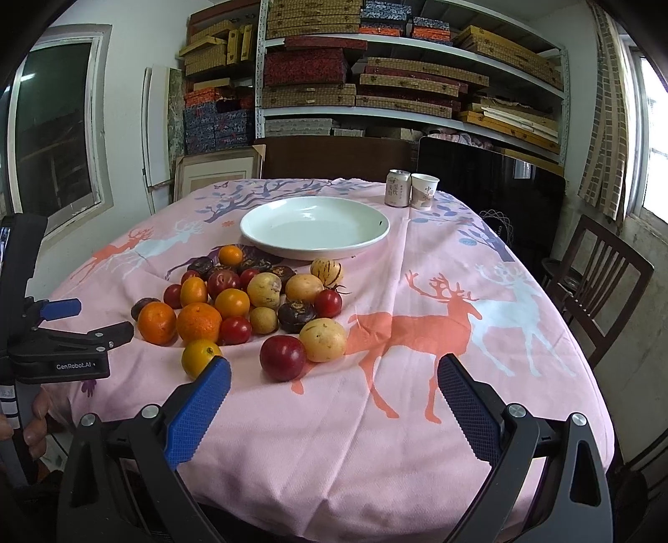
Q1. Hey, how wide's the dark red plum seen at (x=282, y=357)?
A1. approx. 3.7 centimeters

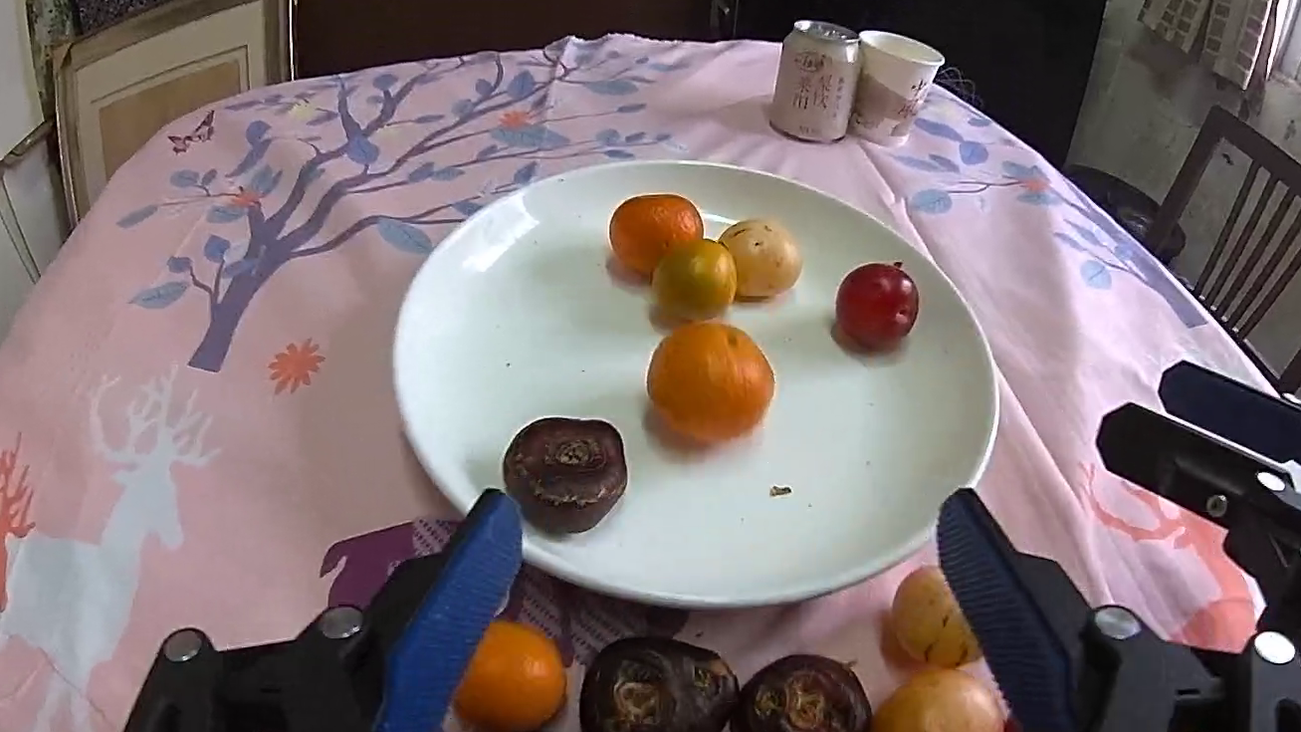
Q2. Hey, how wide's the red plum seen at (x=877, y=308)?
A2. approx. 3.9 centimeters

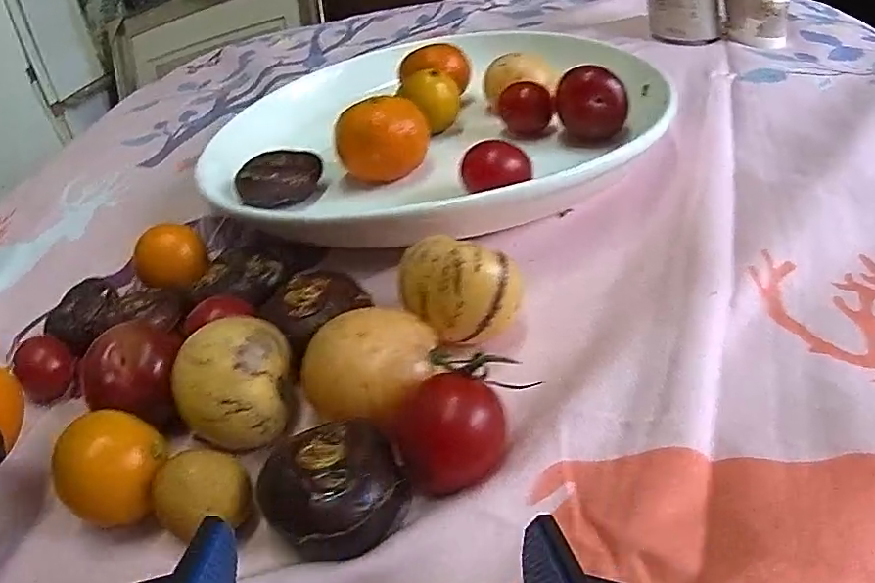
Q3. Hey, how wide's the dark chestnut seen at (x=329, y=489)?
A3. approx. 3.7 centimeters

